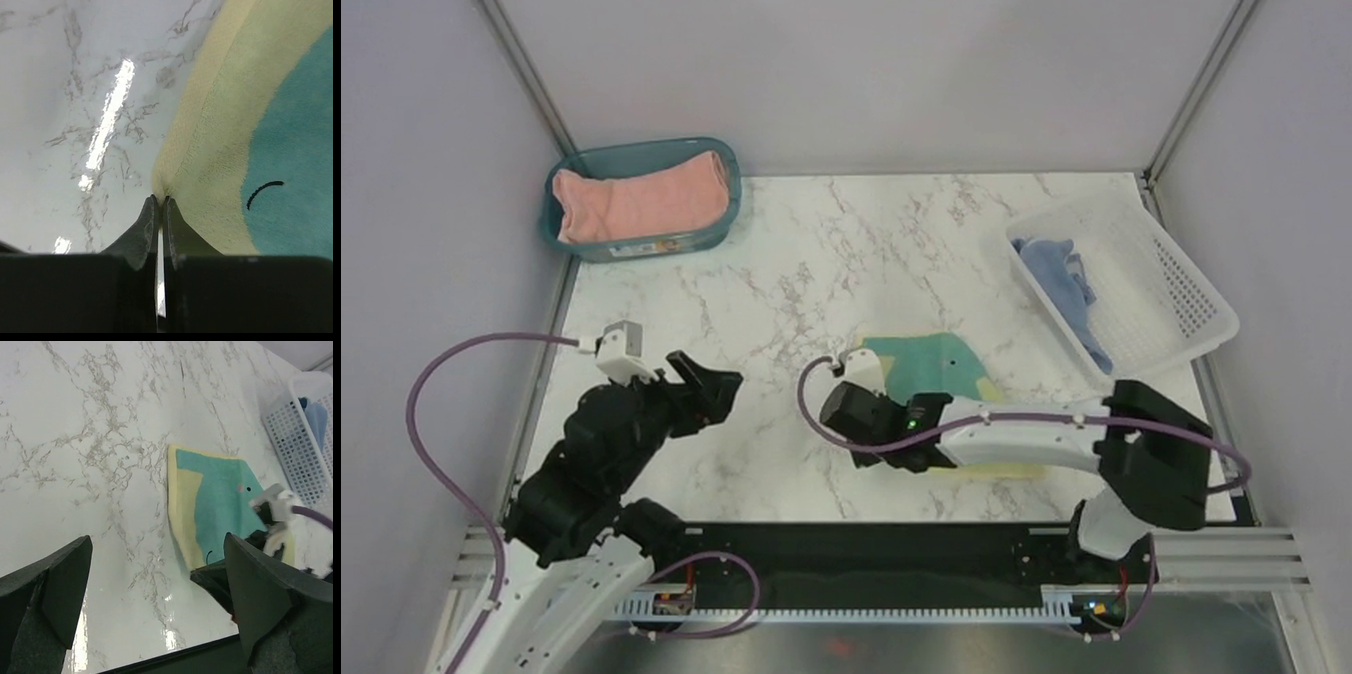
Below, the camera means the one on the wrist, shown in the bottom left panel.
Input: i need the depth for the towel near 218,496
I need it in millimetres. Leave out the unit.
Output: 502
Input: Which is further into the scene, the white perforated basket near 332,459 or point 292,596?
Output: white perforated basket near 332,459
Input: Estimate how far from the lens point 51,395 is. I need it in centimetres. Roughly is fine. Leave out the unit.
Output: 36
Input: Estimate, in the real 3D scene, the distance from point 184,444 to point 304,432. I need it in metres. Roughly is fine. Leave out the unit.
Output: 0.27
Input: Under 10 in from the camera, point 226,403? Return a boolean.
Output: False
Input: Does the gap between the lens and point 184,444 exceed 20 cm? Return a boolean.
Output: True
